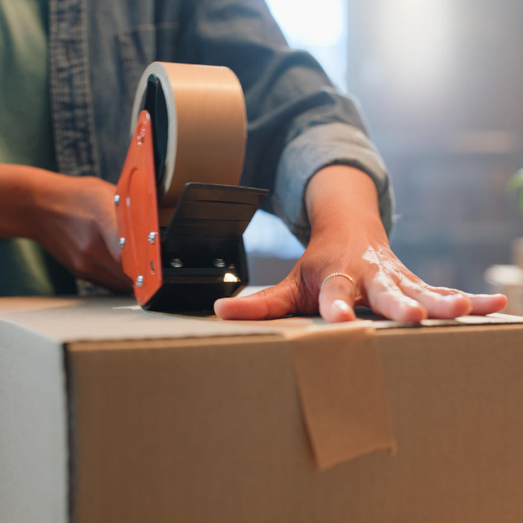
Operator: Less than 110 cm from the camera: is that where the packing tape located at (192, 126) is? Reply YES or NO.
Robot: YES
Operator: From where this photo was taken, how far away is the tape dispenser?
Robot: roughly 52.0 cm
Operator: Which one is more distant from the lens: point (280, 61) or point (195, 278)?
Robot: point (280, 61)
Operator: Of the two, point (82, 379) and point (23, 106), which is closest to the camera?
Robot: point (82, 379)
